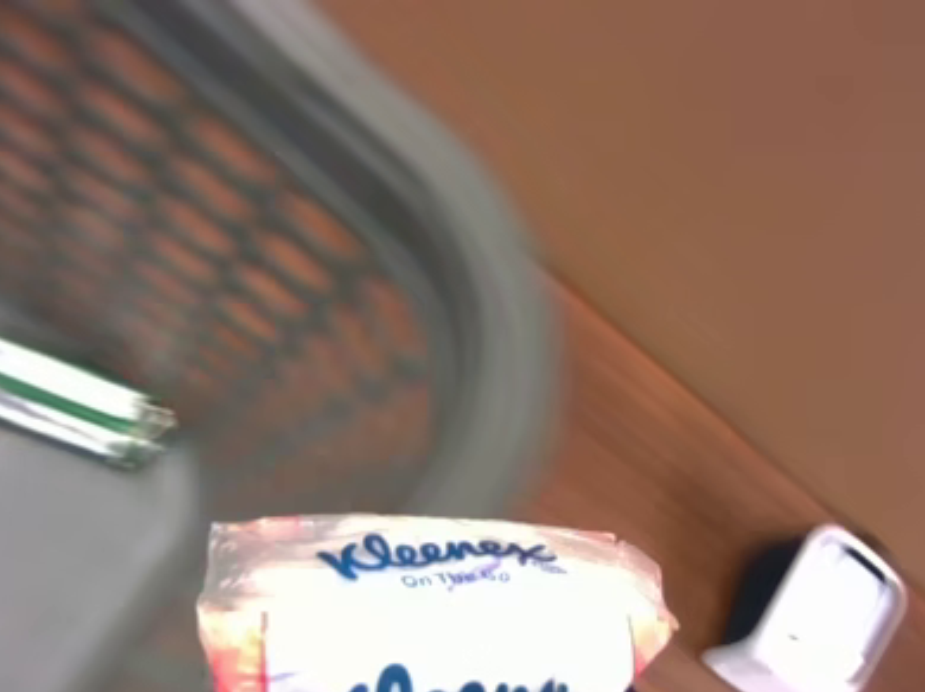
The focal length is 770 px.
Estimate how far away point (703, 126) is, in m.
0.46
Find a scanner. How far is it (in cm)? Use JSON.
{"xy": [812, 622], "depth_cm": 53.6}
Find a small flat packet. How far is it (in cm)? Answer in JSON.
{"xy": [43, 394], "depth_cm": 34.8}
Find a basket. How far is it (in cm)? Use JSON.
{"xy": [475, 356], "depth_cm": 21.1}
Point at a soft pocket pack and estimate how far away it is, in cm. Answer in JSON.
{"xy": [420, 686], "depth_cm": 7.1}
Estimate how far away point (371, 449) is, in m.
0.28
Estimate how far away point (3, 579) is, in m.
0.35
